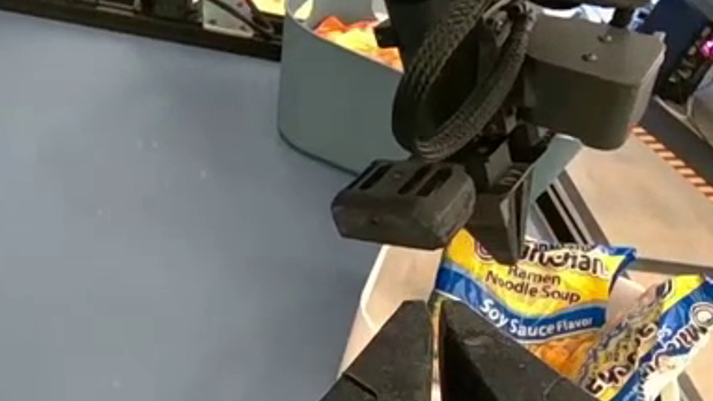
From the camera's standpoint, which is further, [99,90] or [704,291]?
[99,90]

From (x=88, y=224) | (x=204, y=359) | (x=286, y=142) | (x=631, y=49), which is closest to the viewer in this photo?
(x=631, y=49)

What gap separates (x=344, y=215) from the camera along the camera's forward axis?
257 mm

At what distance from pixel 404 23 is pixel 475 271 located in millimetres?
180

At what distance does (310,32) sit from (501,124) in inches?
9.36

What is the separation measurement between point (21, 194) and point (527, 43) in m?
0.342

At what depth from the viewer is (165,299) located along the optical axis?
38.9 cm

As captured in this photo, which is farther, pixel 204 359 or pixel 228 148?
pixel 228 148

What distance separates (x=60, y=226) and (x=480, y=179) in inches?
11.16

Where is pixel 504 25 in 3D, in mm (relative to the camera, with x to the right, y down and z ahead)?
(61, -72, 250)

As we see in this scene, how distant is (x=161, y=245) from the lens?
0.421 m

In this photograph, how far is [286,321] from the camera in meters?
0.404

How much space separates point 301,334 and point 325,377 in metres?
0.035

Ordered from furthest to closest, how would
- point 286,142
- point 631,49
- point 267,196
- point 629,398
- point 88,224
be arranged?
point 286,142 → point 267,196 → point 88,224 → point 629,398 → point 631,49

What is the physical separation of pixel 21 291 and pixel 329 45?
0.262 meters

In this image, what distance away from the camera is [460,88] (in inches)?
9.97

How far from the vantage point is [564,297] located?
382mm

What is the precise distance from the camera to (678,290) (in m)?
0.305

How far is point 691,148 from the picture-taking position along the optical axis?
2.881 meters

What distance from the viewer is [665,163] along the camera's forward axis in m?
2.663

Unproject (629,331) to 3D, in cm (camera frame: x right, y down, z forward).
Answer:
(15.1, 7.2, 32.4)

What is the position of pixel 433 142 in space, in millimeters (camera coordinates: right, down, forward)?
(32, -23, 248)
